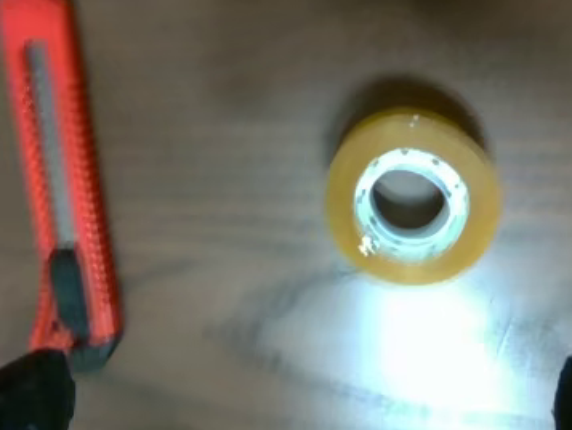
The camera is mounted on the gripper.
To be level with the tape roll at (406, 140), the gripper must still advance 0.079 m.
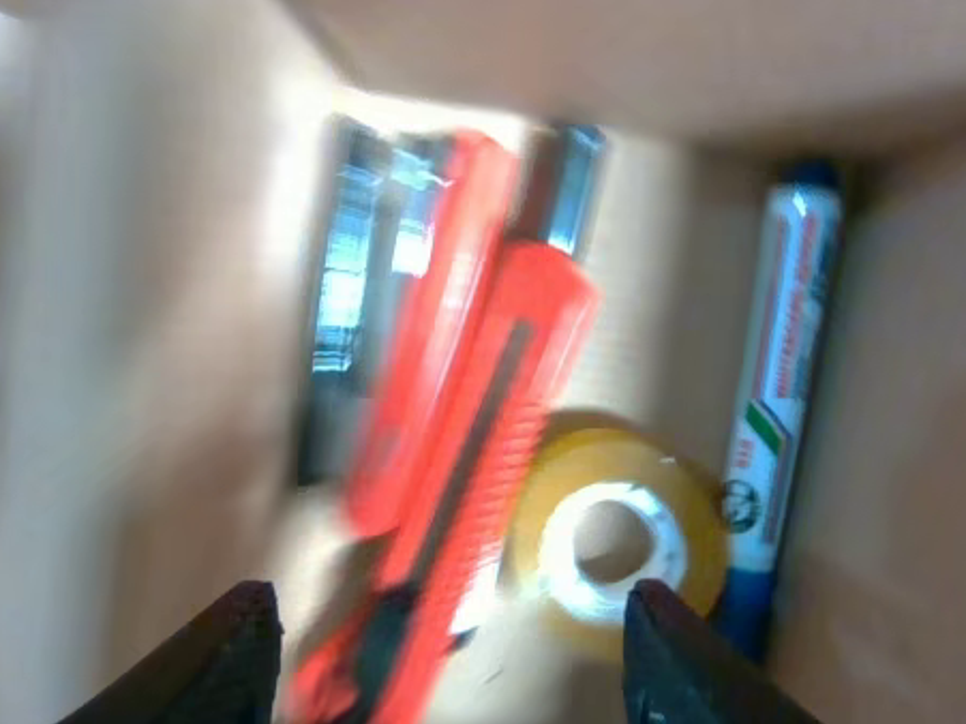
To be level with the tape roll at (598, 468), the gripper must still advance 0.082 m.
